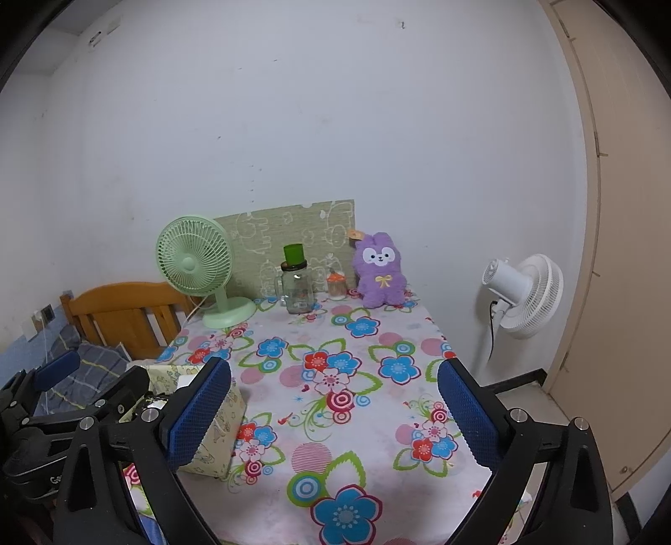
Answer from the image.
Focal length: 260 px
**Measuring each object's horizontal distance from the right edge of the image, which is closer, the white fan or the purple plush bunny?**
the white fan

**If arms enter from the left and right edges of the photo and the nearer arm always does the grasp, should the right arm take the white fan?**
yes

